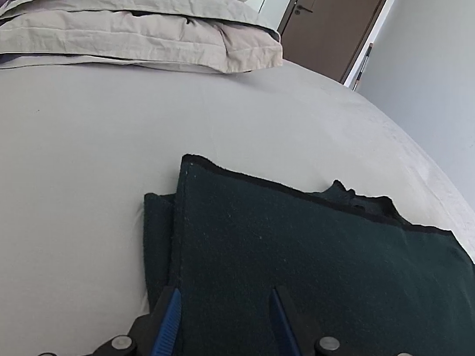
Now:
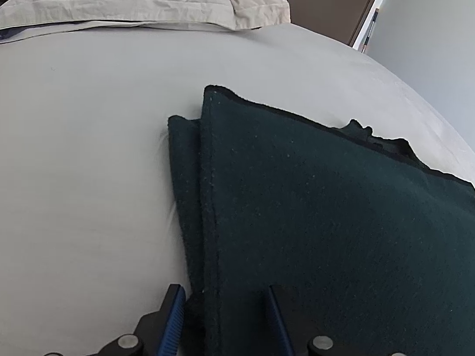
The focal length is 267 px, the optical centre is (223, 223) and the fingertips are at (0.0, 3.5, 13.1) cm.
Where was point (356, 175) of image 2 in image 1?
[330, 250]
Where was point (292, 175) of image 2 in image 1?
[262, 259]
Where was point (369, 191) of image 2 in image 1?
[340, 266]
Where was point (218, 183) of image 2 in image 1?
[186, 273]
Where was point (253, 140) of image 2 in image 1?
[226, 220]
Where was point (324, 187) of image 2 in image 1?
[294, 269]
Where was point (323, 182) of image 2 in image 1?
[293, 263]
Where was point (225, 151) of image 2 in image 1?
[197, 235]
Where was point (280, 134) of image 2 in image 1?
[255, 209]
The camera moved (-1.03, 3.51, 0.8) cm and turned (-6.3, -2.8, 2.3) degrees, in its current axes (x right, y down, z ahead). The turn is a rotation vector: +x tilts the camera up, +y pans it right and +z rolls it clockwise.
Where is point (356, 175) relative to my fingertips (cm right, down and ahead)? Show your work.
Match in image 1: (330, 250)
Lens distortion: too large to triangulate
Depth by eye ≈ 19.7 cm
Right of the camera ≈ 10.9 cm
Down from the camera ≈ -3.9 cm
From the fingertips = (right, down, depth) − fingertips = (10.9, -3.9, 19.7) − (0.0, 3.5, 13.1) = (10.9, -7.4, 6.6) cm
Between the fingers? no
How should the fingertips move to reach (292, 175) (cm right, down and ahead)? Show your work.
Match in image 1: (262, 259)
Lens distortion: small
Corrected for the turn = (262, 259) rotated by (6.3, 2.8, -2.3) degrees = (276, 228)
Disparity in y = 228 − 175 = 53 px
Pixels from centre = 228 − 223 = 5 px
Depth = (focal length × move down − pixels from centre × move ahead) / disparity = (267 × 3.51 − 5 × 0.8) / 53 = (937.17 − 4) / 53 = 933.17 / 53 = 17.6 cm
Right of the camera ≈ 4.7 cm
Down from the camera ≈ -3.3 cm
From the fingertips = (right, down, depth) − fingertips = (4.7, -3.3, 17.6) − (0.0, 3.5, 13.1) = (4.7, -6.8, 4.5) cm
Between the fingers? no
